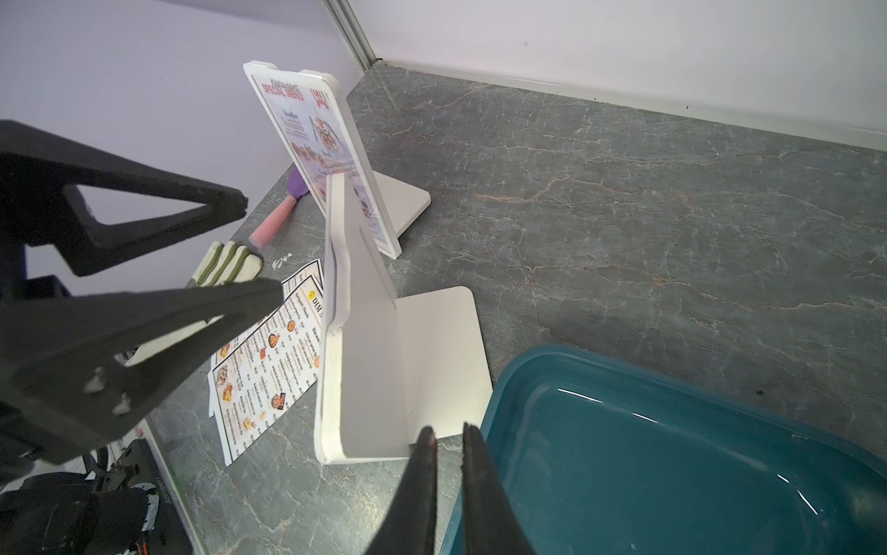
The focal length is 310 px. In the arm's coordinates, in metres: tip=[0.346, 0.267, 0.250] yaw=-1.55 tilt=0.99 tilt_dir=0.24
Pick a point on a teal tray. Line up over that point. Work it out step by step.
Teal tray: pixel (635, 463)
Going straight down, the gripper lands at: (526, 450)
Gap right in the picture ≈ 0.088 m
Gap up in the picture ≈ -0.009 m
Picture right, in the arm's axes = (cos(yaw), sin(yaw)) = (cos(-1.55), sin(-1.55)) = (0.021, -1.000)
Picture up, in the arm's axes = (-sin(yaw), cos(yaw)) = (1.000, 0.021)
Move = gap right * picture right + gap up * picture up = 0.088 * (0.021, -1.000) + (-0.009) * (1.000, 0.021) = (-0.007, -0.088) m
Goal = tip + move = (0.346, 0.267) + (-0.007, -0.088) = (0.339, 0.179) m
Distance to move = sqrt((-0.007)^2 + (-0.088)^2) = 0.088 m
Already lined up (within 0.02 m)? 0.088 >= 0.02, so no
